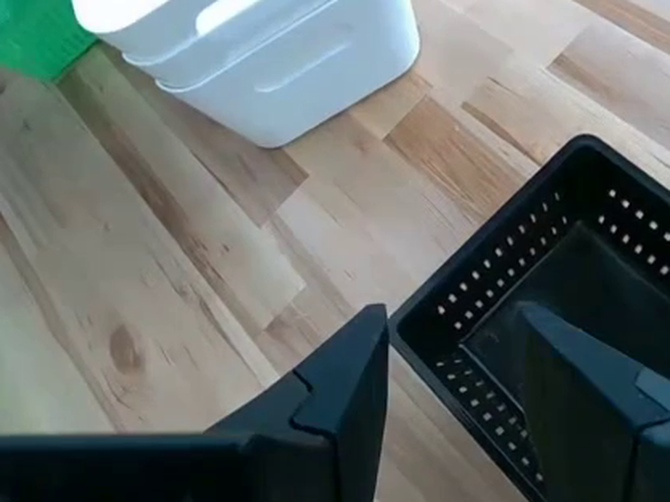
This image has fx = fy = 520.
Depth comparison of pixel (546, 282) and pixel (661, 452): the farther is pixel (546, 282).
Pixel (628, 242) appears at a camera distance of 8.5 in.
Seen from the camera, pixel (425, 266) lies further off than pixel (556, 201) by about 2.4 in.
